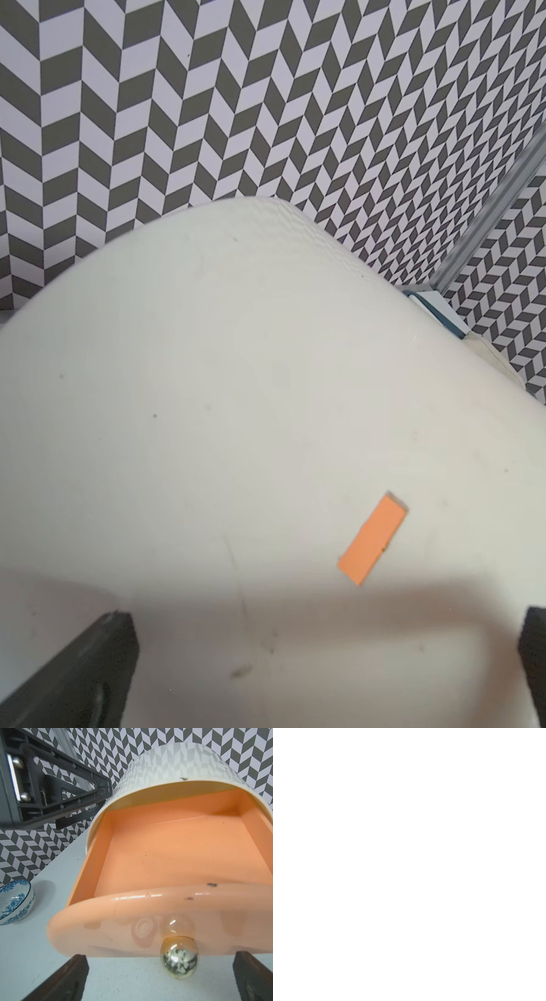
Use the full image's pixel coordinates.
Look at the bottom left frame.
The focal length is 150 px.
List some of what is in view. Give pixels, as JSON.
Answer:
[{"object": "knob", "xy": [178, 961]}]

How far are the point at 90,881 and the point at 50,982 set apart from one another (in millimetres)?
92

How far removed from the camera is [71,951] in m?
0.108

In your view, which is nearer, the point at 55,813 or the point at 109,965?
the point at 55,813

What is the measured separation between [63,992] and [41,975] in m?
0.310

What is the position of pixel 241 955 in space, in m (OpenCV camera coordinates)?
(0.059, 0.048, 0.079)

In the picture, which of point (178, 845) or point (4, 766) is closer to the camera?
point (4, 766)

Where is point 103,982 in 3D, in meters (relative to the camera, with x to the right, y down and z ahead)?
(-0.056, 0.191, 0.263)

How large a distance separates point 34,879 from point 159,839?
0.493 meters

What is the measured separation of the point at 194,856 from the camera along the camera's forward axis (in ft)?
0.506

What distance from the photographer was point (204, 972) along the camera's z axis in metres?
0.237

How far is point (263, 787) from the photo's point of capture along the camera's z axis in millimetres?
394

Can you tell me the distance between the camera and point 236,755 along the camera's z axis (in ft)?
1.251

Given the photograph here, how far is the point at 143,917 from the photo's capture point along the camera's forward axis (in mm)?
65

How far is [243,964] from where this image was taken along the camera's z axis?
0.075 meters

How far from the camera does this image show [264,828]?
0.128 metres

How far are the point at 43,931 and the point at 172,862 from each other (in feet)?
1.192

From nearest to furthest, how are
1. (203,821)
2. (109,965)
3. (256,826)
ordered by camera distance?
(256,826)
(203,821)
(109,965)
